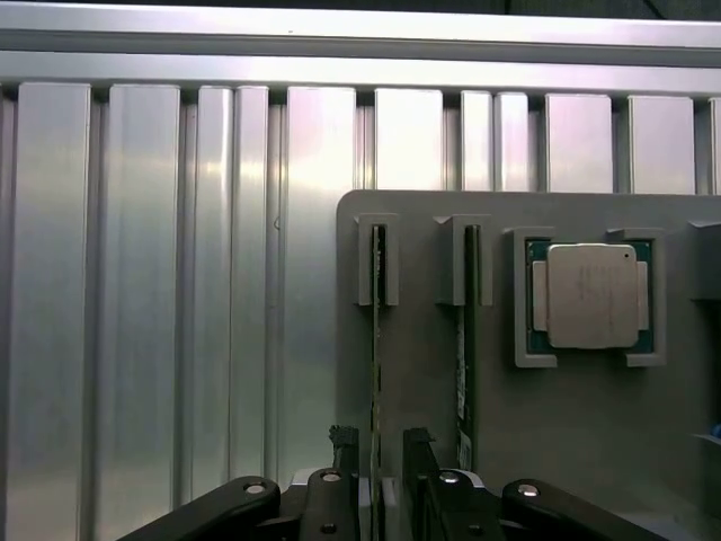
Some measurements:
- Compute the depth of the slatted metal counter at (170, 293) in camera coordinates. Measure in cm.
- Approximately 19.6cm.
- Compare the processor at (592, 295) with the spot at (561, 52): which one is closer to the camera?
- Going with the processor at (592, 295).
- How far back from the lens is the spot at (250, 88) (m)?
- Looks like 0.201m.
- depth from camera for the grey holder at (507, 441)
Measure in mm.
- It's 190mm away.
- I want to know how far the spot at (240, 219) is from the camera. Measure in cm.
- It's 19.8cm away.
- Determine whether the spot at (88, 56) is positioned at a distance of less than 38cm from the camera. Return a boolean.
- True
